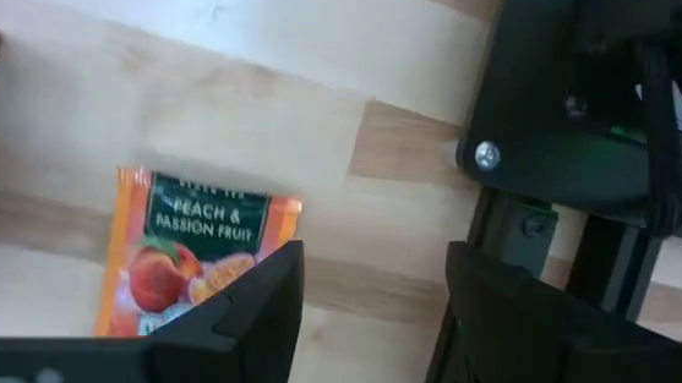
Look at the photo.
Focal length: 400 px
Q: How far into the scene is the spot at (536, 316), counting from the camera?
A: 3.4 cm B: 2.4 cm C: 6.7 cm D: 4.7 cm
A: C
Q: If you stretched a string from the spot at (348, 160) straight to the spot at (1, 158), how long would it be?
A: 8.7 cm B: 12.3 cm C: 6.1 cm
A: B
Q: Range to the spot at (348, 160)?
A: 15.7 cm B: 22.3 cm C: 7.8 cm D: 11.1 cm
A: A
